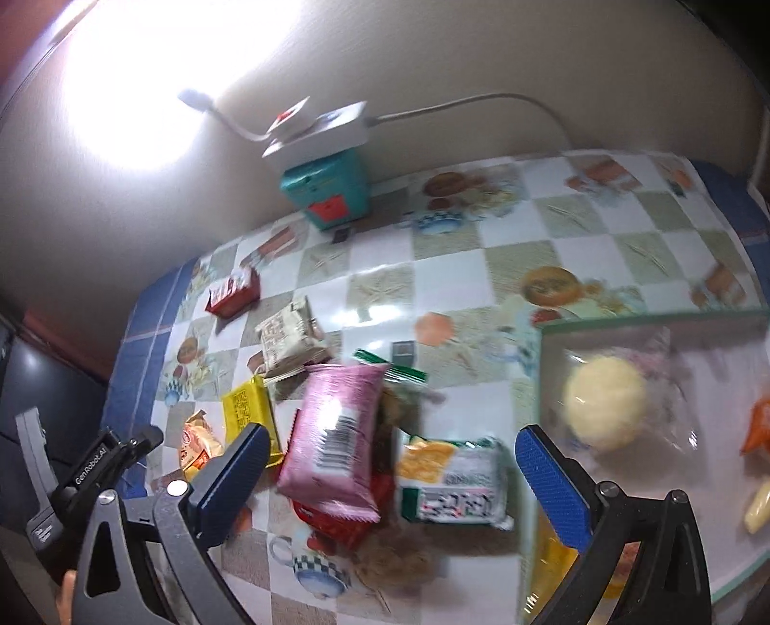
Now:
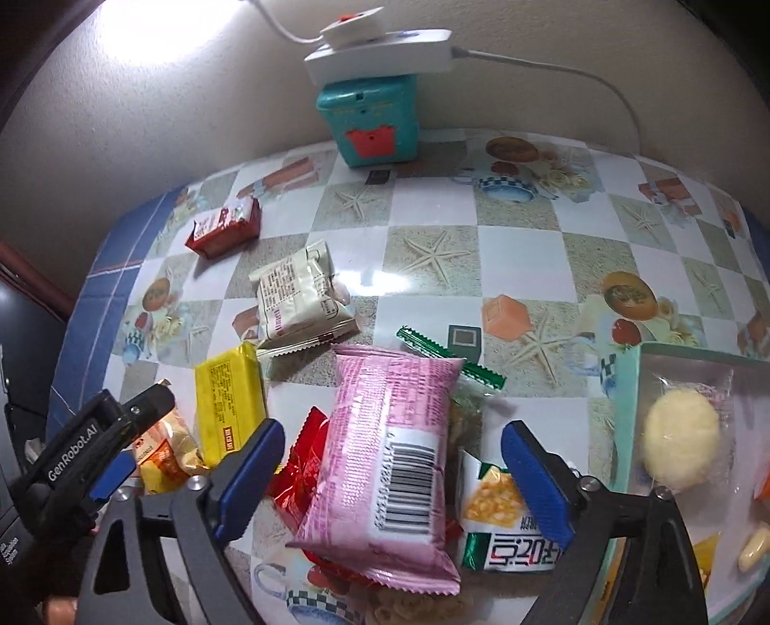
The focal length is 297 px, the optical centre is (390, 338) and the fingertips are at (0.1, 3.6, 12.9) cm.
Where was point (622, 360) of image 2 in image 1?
[537, 344]
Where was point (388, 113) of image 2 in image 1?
[334, 186]
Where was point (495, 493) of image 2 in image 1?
[419, 456]
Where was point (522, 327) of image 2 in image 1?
[446, 333]
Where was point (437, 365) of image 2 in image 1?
[364, 368]
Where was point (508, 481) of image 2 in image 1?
[427, 446]
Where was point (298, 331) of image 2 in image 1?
[289, 362]
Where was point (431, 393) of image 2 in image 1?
[356, 386]
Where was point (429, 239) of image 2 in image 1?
[376, 280]
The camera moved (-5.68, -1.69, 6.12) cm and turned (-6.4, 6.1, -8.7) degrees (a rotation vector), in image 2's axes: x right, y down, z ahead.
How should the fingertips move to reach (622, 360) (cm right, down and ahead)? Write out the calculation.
In image 1: (537, 344)
Lens distortion: too large to triangulate
Estimated depth ≈ 13.1 cm
Right of the camera ≈ 13.3 cm
Down from the camera ≈ 1.3 cm
From the fingertips = (right, down, depth) − fingertips = (13.3, 1.3, 13.1) − (0.1, 3.6, 12.9) = (13.2, -2.3, 0.2) cm
Would the fingertips close on that exact spot? no
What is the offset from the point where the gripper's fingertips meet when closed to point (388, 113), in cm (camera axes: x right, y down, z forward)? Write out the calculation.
In image 1: (334, 186)
Lens distortion: too large to triangulate
Estimated depth ≈ 18.2 cm
Right of the camera ≈ -0.1 cm
Down from the camera ≈ -17.6 cm
From the fingertips = (right, down, depth) − fingertips = (-0.1, -17.6, 18.2) − (0.1, 3.6, 12.9) = (-0.2, -21.2, 5.3) cm
Would the fingertips close on that exact spot? no
